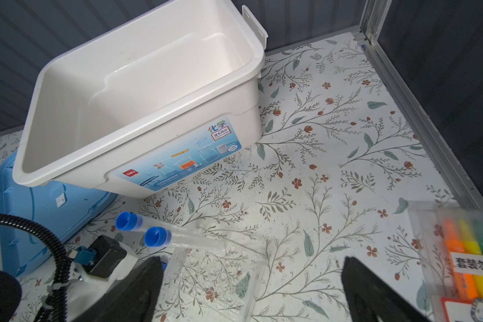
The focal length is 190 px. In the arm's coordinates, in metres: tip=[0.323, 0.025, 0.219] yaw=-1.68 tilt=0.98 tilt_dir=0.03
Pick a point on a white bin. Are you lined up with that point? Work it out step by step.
White bin: pixel (145, 100)
Where the gripper would land, going straight down: (278, 268)
Offset right in the image ≈ -0.264 m
Offset up in the image ≈ 0.307 m
Image right, in the arm's axes = (cos(yaw), sin(yaw)) = (cos(-1.68), sin(-1.68)) = (-0.109, -0.994)
Image up, in the arm's axes = (-sin(yaw), cos(yaw)) = (0.994, -0.109)
Move = offset right · image right + offset up · image up = -0.264 · (-0.109, -0.994) + 0.307 · (0.994, -0.109) = (0.334, 0.229) m
New position = tip + move = (0.323, 0.025) + (0.334, 0.229) = (0.657, 0.254) m
Distance to move = √(0.334² + 0.229²) = 0.405 m
Lined up (within 0.02 m)? 0.405 ≥ 0.02, so no
